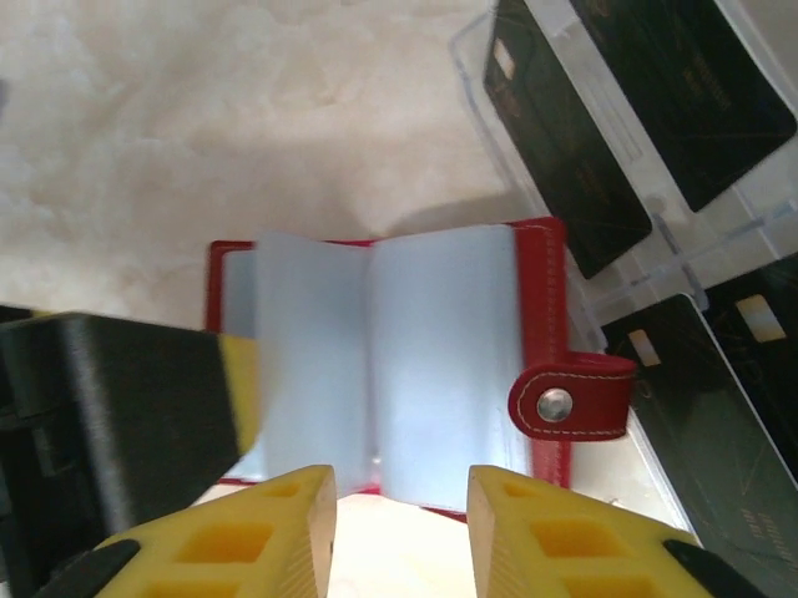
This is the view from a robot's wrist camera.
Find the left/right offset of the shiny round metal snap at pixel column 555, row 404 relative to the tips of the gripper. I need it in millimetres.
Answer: 39 millimetres right
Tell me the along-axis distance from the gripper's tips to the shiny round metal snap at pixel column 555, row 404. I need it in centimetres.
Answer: 3.1 centimetres
